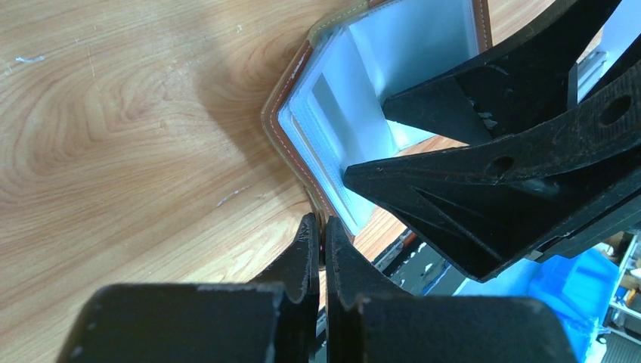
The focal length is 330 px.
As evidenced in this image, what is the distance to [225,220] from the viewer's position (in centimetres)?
16.5

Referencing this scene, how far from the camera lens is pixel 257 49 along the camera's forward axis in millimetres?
150

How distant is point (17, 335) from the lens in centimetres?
12.1

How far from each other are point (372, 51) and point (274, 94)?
6.2cm

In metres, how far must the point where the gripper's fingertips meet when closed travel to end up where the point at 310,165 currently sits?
0.027

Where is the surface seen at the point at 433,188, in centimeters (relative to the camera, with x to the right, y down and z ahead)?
(4.5, 0.2, 13.6)

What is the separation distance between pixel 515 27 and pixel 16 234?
0.387 metres

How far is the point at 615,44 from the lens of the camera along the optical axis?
0.544 metres

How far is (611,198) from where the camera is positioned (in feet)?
0.285

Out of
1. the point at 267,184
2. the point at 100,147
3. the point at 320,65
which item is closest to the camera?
the point at 100,147

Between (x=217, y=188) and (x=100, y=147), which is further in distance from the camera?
(x=217, y=188)

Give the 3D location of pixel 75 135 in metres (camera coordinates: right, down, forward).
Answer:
(-0.089, -0.017, 0.115)

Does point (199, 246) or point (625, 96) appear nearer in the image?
point (625, 96)

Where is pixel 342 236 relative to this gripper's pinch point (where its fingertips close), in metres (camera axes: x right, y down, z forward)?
(0.007, 0.001, -0.033)

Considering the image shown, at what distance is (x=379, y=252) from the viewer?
0.264m

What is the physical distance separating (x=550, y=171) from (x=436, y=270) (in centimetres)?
27.7

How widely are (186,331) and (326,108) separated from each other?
13.6 cm

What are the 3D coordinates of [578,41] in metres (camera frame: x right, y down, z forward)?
(0.103, -0.058, 0.132)

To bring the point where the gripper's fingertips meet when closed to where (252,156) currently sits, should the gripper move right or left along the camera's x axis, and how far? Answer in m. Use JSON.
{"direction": "left", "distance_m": 0.036}

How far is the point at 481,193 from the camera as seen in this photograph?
0.125 metres

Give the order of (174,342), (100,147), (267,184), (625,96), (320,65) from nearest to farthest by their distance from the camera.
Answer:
(174,342), (625,96), (100,147), (320,65), (267,184)

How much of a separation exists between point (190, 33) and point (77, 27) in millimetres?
37

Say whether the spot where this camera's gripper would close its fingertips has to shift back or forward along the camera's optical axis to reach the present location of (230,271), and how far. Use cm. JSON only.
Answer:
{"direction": "forward", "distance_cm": 2.6}

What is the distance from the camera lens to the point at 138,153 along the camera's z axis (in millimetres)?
130

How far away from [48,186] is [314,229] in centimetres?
9.6

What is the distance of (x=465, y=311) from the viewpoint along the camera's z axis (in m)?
0.032

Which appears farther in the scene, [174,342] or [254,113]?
[254,113]
